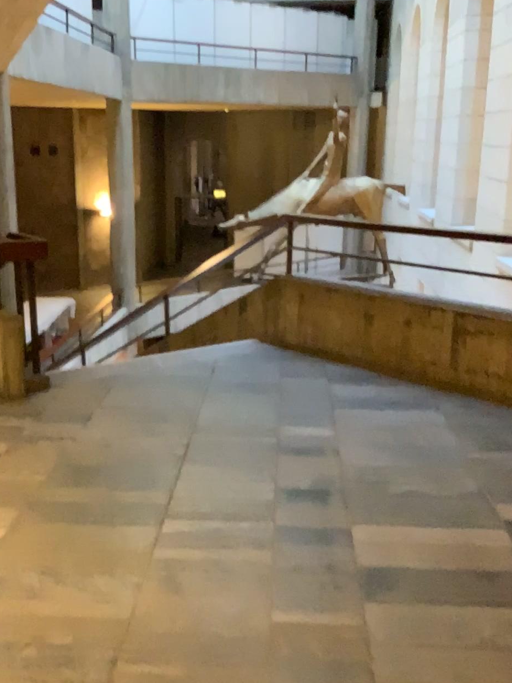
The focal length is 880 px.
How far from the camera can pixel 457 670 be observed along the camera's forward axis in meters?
2.58

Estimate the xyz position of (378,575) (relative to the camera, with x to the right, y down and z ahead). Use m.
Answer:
(0.43, 0.83, 3.11)

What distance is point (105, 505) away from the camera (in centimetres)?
367

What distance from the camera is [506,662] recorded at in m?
2.63

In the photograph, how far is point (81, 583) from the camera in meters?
3.00

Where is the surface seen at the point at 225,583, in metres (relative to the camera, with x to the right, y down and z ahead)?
(-0.10, 0.84, 3.03)

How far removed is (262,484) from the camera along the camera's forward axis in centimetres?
392

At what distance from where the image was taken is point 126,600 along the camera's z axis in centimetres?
290

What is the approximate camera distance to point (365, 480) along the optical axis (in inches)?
157

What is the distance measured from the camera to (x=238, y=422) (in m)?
4.67

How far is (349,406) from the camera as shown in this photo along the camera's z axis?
493 cm
